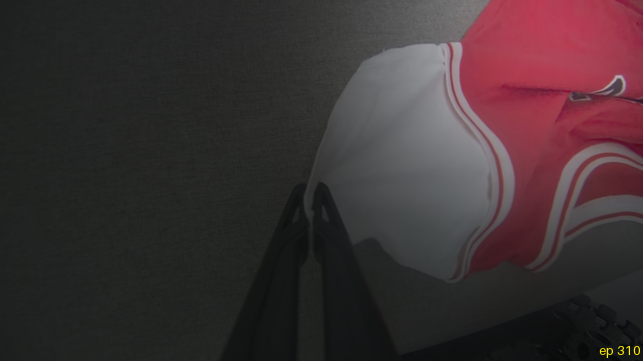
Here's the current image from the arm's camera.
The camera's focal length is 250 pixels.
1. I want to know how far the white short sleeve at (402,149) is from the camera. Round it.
15 cm.
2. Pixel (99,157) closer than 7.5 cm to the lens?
No.
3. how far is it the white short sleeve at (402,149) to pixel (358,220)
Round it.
5 cm.
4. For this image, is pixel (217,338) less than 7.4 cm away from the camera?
No.
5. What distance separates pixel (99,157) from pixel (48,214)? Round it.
4 cm.
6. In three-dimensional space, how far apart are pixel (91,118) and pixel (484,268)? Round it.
27 cm.
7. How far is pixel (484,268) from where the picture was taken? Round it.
16 cm.
